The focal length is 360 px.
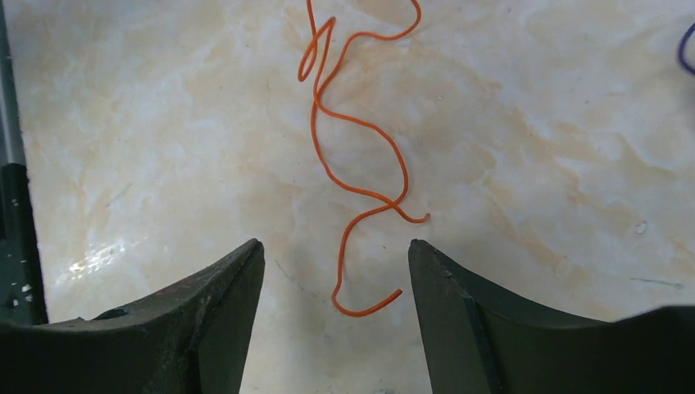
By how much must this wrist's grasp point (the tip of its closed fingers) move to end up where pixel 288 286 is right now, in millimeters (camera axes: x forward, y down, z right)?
(23, 22, -25)

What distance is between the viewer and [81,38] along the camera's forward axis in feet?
0.770

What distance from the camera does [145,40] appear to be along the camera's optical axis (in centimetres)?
22.2

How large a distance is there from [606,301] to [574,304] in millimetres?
12

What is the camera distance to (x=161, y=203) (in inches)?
7.72

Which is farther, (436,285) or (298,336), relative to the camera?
(298,336)

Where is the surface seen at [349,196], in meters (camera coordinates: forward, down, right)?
(0.174, -0.001, 0.001)

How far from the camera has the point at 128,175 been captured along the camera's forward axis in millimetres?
205

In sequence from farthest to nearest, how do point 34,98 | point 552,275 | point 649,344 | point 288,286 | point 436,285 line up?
point 34,98
point 288,286
point 552,275
point 436,285
point 649,344

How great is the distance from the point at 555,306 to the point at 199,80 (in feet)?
0.712

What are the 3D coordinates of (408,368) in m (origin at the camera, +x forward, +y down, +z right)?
(0.153, 0.073, 0.026)

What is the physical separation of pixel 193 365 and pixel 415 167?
4.91 inches

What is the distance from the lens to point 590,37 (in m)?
0.165

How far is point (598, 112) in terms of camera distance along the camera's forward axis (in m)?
0.157

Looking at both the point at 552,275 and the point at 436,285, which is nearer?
the point at 436,285

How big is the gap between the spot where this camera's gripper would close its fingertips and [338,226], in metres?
0.025

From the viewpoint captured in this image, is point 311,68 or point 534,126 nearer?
point 534,126

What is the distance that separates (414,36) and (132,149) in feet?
0.567

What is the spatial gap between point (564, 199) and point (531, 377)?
0.120 meters

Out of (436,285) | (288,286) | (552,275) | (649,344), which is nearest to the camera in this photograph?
(649,344)

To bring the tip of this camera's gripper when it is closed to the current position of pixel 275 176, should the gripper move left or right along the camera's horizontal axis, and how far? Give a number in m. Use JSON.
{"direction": "left", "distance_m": 0.033}

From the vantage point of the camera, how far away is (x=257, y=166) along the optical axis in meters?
0.188

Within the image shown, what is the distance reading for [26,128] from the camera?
0.229 m

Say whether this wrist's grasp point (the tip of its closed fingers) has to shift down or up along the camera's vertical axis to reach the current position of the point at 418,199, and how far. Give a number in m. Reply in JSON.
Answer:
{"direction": "up", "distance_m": 0.021}

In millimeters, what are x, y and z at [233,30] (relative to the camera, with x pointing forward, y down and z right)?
(209, -100, -68)

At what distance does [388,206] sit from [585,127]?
95 millimetres

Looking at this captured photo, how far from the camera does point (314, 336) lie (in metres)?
0.164
